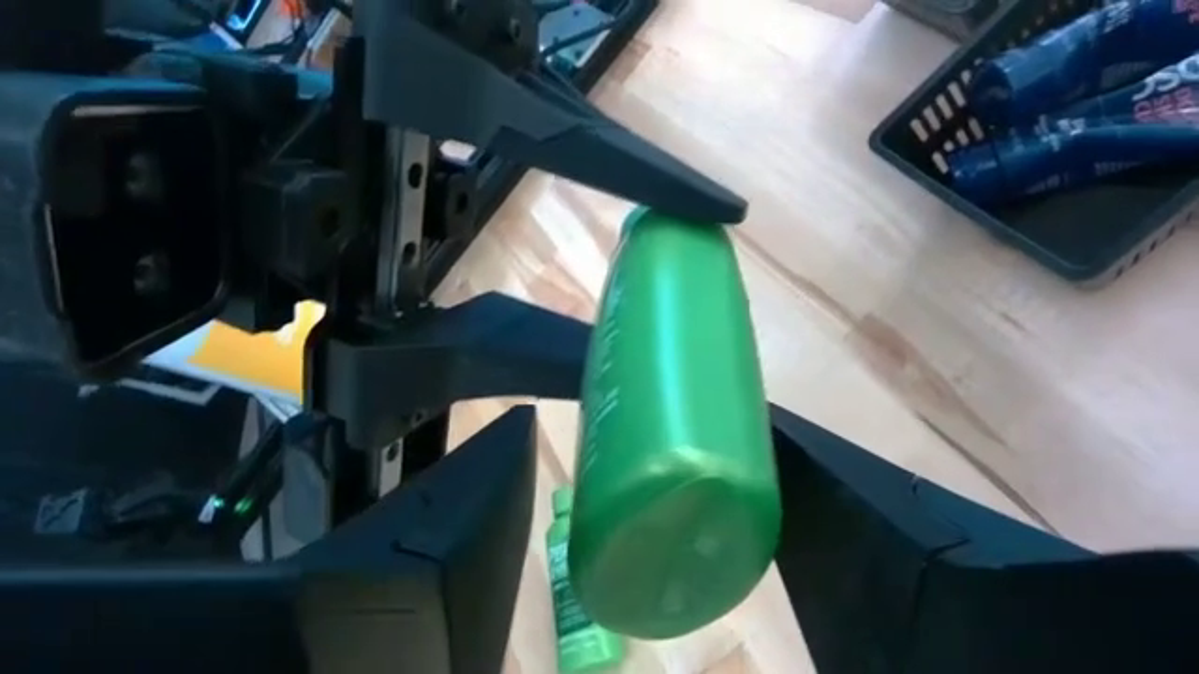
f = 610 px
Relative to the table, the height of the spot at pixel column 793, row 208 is 0.0 inches.
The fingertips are 7.9 inches off the table.
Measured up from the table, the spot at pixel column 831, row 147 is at 0.0 inches.
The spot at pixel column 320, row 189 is 9.8 inches above the table.
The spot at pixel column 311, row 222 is 9.8 inches above the table.
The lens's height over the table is 11.3 inches.
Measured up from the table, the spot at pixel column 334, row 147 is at 9.8 inches.
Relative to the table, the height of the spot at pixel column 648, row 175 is 8.3 inches.
